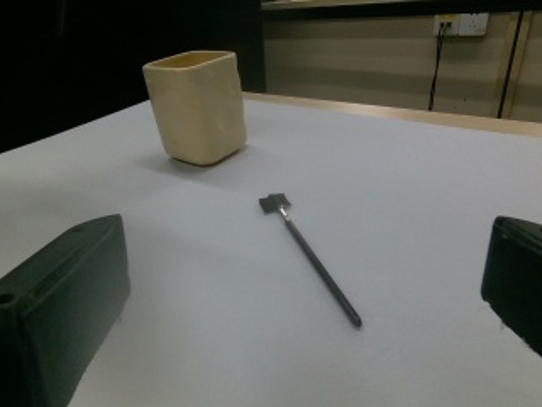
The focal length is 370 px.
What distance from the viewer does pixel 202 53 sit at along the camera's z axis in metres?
0.432

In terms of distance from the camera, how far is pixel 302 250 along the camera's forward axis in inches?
10.92

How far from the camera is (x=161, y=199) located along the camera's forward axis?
36.7 centimetres

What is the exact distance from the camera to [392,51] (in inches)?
56.91

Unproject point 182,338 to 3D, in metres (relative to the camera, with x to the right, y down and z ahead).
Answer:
(-0.054, 0.082, 0.222)

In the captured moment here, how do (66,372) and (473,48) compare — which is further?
(473,48)

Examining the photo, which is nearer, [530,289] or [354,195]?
[530,289]

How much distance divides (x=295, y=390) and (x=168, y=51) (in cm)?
103.5

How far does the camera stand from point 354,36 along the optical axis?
4.914 ft

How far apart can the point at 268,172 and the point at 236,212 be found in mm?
77

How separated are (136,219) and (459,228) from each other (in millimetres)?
276

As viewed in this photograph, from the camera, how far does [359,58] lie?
1528mm

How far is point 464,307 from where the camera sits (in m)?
0.216

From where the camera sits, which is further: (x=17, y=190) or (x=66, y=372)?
(x=17, y=190)

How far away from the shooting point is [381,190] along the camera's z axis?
1.100 ft

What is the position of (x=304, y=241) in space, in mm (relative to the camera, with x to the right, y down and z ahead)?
(25, 29, 279)

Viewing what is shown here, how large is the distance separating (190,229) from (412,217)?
0.185 meters
